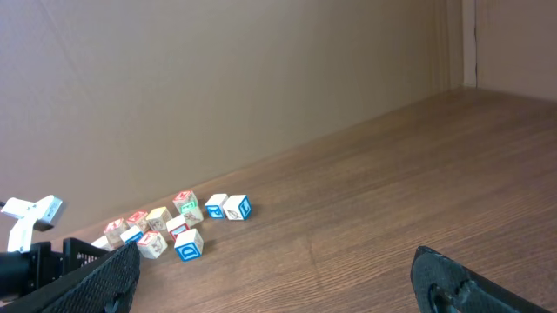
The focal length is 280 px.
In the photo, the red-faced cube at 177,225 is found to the left of the gripper.
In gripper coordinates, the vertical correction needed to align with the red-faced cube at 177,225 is 21.7 cm down.
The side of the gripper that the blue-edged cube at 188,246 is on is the left.
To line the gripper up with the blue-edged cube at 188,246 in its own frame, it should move 12.7 cm left and 21.4 cm down.
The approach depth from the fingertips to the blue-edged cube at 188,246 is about 23.9 cm.
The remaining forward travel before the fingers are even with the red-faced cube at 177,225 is 29.0 cm.
